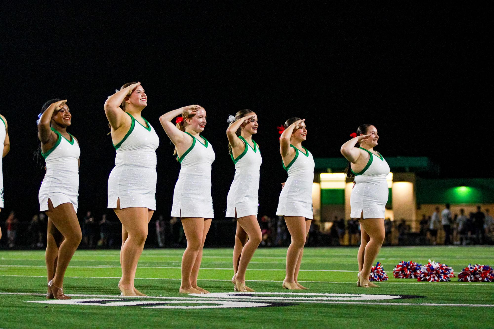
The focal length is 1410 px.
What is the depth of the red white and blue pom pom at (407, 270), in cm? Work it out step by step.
Edges: (393, 269), (420, 269)
Real span ≈ 36.5 cm
Apparent span = 420 - 393 = 27 px
Distance from the camera = focal length · real span / apparent span = 1410 · 36.5 / 27 = 1906.1 cm
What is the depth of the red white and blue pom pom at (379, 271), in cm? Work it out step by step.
Edges: (379, 261), (379, 281)
Real span ≈ 24.6 cm
Apparent span = 281 - 261 = 20 px
Distance from the camera = focal length · real span / apparent span = 1410 · 24.6 / 20 = 1734.3 cm
